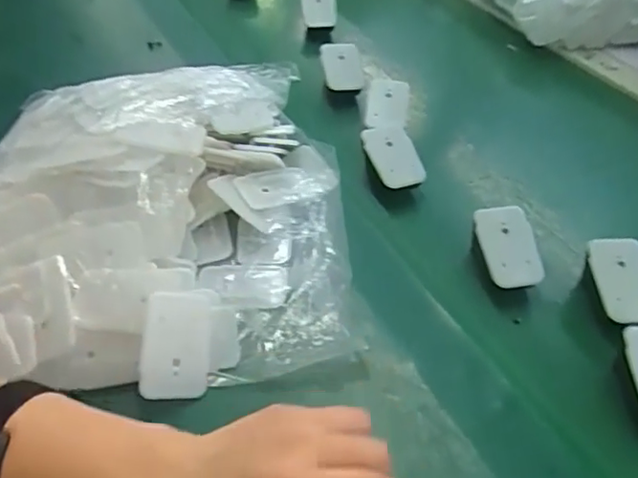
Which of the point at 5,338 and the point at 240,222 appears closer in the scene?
the point at 5,338

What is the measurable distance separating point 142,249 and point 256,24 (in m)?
0.516

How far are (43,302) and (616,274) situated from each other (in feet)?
1.330

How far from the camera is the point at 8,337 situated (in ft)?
1.271

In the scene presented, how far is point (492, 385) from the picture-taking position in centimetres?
38.7

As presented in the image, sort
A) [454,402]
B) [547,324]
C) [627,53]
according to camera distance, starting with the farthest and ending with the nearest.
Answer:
[627,53] → [547,324] → [454,402]

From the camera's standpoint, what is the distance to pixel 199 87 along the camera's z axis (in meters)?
0.502

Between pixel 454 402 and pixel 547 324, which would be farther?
pixel 547 324

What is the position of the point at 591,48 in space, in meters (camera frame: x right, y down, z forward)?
(0.332, -0.233, 0.681)

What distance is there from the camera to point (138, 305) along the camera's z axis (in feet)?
1.303

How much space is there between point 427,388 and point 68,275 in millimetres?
252

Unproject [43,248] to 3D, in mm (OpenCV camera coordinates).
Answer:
(-189, 6, 410)

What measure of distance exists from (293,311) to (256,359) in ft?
0.151

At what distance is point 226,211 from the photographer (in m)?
0.495

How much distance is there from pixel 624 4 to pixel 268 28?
463 millimetres

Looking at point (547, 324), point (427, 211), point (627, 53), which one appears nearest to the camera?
point (547, 324)

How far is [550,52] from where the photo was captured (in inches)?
26.73

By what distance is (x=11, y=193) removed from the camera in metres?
0.431

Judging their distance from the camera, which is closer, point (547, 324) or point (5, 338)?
point (5, 338)

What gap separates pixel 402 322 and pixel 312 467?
0.176 m

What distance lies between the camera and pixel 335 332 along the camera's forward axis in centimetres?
41.9

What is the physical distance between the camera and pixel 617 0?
626 millimetres

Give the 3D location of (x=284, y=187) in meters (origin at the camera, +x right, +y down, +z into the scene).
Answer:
(-0.029, -0.043, 0.492)
